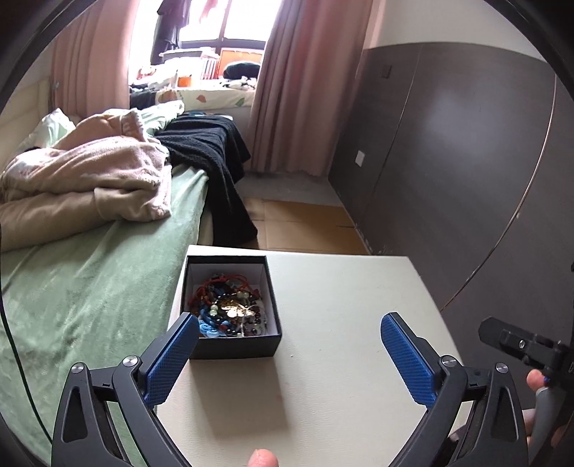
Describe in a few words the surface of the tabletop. Smooth and plain
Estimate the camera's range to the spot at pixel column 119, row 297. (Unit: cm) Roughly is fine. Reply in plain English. I'd say 24 centimeters.
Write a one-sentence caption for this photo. A gripper reaches over a pale table holding an open box of jewelry beside a bed.
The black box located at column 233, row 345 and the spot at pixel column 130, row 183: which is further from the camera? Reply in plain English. I think the spot at pixel column 130, row 183.
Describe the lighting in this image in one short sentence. Bright daylight comes through the window at the back, leaving it overexposed.
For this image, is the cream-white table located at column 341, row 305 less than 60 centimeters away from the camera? yes
